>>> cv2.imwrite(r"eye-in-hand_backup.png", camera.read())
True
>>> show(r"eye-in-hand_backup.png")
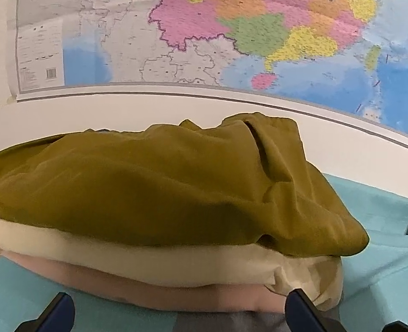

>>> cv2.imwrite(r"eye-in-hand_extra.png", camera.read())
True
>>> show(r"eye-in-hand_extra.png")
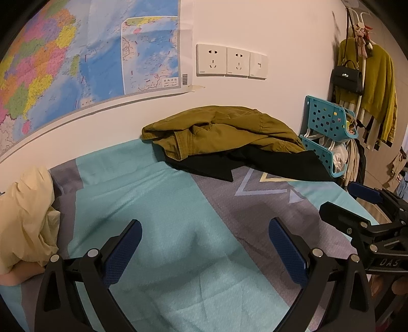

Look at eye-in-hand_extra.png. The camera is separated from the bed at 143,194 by 26.8 centimetres.
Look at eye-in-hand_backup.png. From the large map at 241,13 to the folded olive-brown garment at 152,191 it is 31.5 centimetres.
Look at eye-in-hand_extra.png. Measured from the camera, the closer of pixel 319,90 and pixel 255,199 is pixel 255,199.
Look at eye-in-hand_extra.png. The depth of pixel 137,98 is 30.8 centimetres.
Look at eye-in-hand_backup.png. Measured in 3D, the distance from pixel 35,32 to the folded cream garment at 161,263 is 50.9 centimetres.
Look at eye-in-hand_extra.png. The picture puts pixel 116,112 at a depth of 30.0 centimetres.
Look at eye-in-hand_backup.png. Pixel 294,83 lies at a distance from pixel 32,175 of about 37.4 centimetres.
